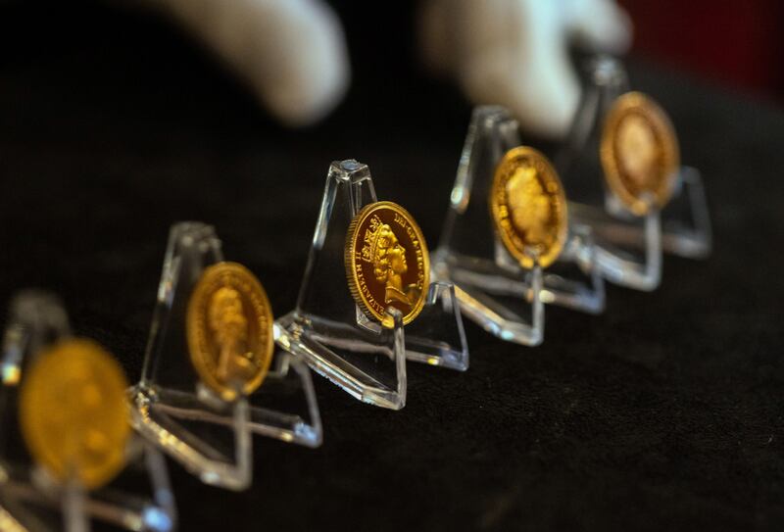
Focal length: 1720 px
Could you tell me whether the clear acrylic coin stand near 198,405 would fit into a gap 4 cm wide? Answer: Yes.
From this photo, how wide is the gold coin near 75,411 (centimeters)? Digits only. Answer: 2.2
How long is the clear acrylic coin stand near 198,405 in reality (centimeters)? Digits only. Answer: 4.3
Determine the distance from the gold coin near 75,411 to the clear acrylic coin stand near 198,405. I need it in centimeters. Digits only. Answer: 3.4
